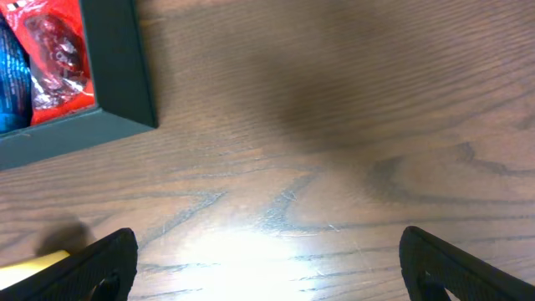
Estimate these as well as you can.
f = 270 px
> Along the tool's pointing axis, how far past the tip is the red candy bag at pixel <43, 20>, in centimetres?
17.8 centimetres
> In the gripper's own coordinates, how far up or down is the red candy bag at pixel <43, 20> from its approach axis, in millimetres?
up by 76 millimetres
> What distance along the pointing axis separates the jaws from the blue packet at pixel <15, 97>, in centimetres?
17.3 centimetres
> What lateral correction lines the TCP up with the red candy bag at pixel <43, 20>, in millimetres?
left by 188 millimetres
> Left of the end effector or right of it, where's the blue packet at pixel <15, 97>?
left
